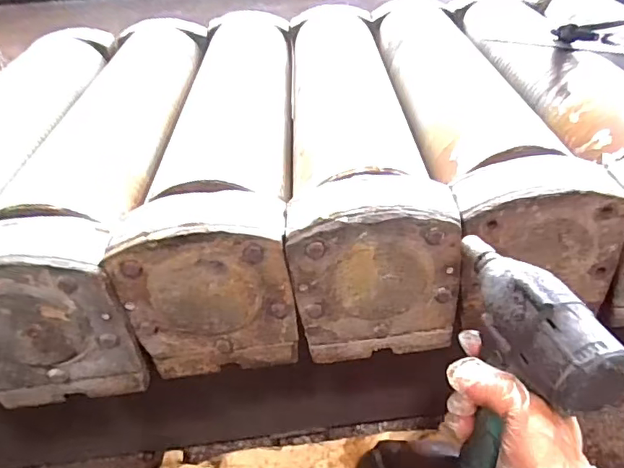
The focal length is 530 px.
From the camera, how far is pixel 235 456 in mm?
900

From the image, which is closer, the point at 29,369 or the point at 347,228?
the point at 347,228

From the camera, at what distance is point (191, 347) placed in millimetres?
550

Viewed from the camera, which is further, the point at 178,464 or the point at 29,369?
the point at 178,464

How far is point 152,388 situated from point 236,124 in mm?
423

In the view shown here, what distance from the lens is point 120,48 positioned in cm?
102.4

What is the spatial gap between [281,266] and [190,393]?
46.9cm

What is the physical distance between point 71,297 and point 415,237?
1.017 ft

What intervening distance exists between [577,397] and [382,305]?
23.0 cm

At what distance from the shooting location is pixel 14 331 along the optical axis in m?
0.506

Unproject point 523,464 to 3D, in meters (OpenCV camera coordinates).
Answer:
(0.133, 0.145, 0.318)

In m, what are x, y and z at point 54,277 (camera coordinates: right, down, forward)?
(-0.219, 0.038, 0.476)

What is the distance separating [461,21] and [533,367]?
88.3 cm

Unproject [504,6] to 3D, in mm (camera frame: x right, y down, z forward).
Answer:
(374, -442, 991)

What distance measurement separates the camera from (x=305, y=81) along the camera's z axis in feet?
2.836

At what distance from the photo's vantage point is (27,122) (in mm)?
909

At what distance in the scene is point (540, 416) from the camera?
0.319 m

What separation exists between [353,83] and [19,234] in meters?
0.537

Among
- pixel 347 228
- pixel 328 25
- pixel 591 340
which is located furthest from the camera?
pixel 328 25

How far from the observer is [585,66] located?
2.201 feet

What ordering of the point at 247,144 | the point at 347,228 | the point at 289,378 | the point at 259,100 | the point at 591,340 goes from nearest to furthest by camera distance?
the point at 591,340, the point at 347,228, the point at 247,144, the point at 259,100, the point at 289,378

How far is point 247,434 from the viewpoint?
93.3 centimetres

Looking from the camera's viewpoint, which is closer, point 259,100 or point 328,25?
point 259,100
